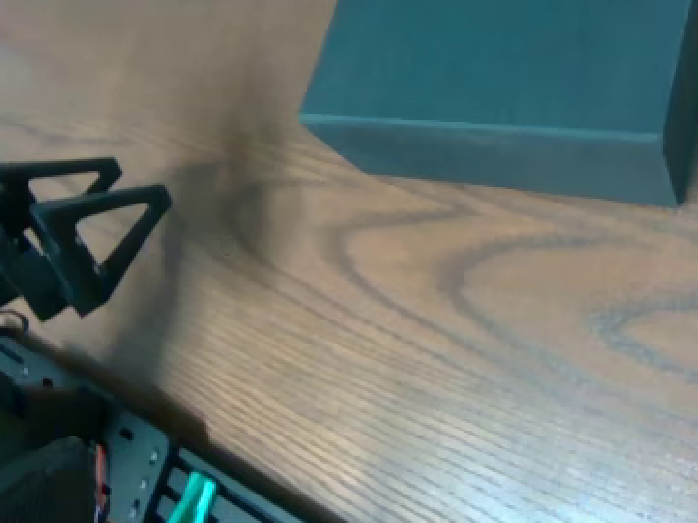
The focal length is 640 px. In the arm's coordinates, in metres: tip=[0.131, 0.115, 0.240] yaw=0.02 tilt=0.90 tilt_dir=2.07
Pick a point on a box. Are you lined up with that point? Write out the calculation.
Box: at (512, 71)
Spot straight below the gripper: (662, 482)
Gap right in the picture ~ -0.033 m
Gap up in the picture ~ 0.187 m
Picture right, in the arm's axes = (cos(yaw), sin(yaw)) = (cos(0.02), sin(0.02)) = (1.000, 0.020)
Picture up, in the arm's axes = (-sin(yaw), cos(yaw)) = (-0.020, 1.000)
Move = gap right * picture right + gap up * picture up = -0.033 * (1.000, 0.020) + 0.187 * (-0.020, 1.000) = (-0.037, 0.186) m
New position = tip + move = (0.131, 0.115) + (-0.037, 0.186) = (0.094, 0.301) m
Distance to move = sqrt((-0.037)**2 + 0.186**2) = 0.190 m
Lined up (within 0.02 m)? 0.190 >= 0.02, so no
